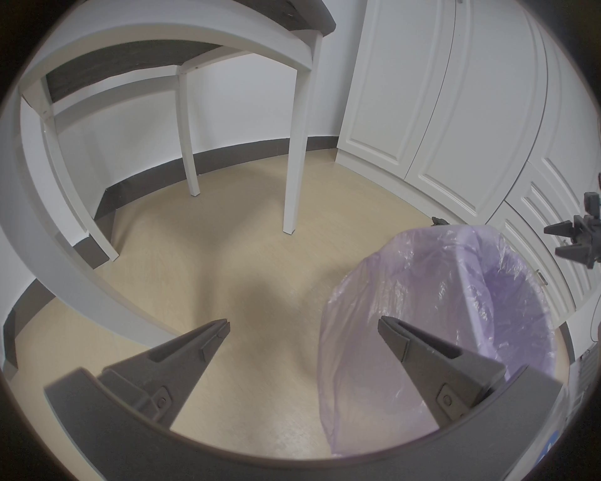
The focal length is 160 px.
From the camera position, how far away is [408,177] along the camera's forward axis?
1.970 ft

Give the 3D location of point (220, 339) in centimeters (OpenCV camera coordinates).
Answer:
(-4.7, 5.8, 8.1)

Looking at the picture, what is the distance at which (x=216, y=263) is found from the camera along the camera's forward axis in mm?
328

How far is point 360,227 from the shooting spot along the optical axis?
1.581 feet

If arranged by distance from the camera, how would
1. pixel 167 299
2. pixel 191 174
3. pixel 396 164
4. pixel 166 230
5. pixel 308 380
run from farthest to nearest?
pixel 396 164 → pixel 191 174 → pixel 166 230 → pixel 167 299 → pixel 308 380

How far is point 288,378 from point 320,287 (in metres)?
0.18

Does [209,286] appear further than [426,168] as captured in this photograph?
No

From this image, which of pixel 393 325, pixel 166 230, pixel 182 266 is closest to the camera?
pixel 393 325

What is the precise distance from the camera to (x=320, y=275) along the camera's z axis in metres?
0.34

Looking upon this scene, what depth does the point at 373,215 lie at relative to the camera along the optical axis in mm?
542

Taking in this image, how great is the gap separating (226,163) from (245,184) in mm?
208

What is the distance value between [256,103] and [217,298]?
76.2cm

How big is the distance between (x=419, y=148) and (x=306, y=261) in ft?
2.13

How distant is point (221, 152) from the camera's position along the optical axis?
1.977 feet

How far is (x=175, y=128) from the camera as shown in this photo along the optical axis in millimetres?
416

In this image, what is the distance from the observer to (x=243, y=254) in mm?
355

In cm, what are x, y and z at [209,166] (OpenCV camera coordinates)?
(-39.2, -32.1, 60.2)

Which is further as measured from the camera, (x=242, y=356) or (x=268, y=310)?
(x=268, y=310)

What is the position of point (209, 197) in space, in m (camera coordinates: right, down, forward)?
(-0.305, -0.148, 0.489)

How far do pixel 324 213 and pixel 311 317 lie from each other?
32.6cm

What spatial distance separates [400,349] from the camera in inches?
2.41

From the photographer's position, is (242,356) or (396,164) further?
(396,164)

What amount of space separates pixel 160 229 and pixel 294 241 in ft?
1.25
